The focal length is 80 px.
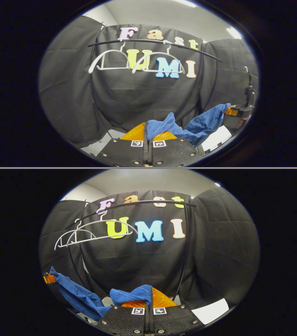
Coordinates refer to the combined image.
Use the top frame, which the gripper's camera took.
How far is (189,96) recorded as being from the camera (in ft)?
3.387

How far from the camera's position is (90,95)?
763 millimetres

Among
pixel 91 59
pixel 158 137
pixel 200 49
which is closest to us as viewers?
pixel 158 137

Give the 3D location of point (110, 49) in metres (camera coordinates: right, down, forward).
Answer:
(-0.519, -0.551, 0.811)

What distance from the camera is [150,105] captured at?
98.4 cm

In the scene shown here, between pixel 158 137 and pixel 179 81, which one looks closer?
pixel 158 137

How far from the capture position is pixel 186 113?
1.078 meters

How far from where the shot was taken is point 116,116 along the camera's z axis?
0.990 meters

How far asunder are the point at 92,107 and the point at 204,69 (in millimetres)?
1769

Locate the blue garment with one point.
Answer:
(199,126)

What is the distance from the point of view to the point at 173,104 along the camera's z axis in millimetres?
1014

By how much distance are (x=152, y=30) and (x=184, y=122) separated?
1.855m

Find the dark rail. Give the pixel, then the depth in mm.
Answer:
(150, 40), 339 mm

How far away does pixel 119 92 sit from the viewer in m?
0.912

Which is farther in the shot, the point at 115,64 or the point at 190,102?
the point at 190,102

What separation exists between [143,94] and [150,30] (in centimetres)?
110.9

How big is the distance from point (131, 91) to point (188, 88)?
83.5 cm

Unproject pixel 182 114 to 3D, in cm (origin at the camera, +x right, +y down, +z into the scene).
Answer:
(58.2, 56.6, 107.1)

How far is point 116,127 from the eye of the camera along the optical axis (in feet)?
3.508
